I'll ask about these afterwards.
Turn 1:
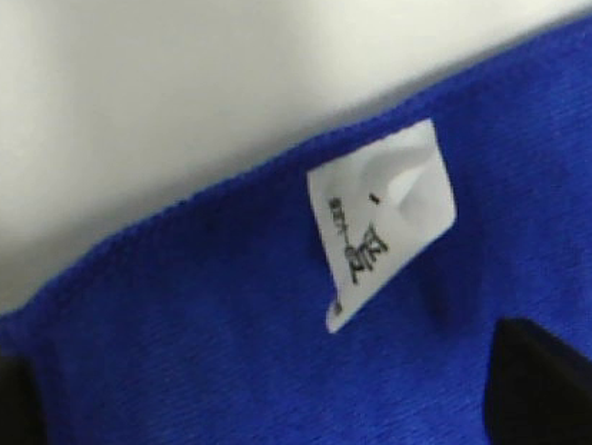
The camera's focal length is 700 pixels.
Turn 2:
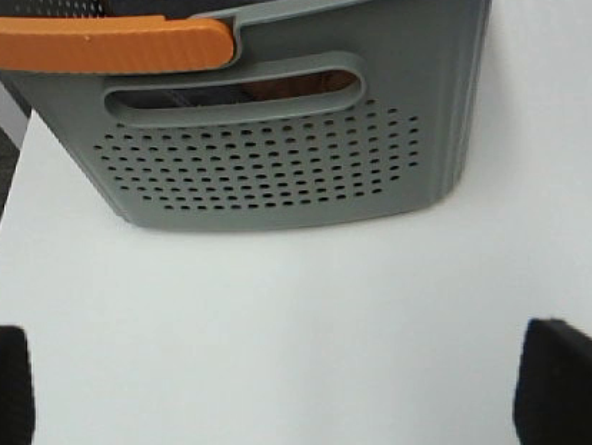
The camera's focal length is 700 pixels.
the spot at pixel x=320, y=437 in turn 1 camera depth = 14cm
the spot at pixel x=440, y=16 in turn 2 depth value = 29cm
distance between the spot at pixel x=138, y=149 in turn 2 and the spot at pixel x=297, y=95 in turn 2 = 9cm
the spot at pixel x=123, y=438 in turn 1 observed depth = 13cm
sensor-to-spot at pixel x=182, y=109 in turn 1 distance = 12cm
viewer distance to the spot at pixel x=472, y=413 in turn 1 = 15cm
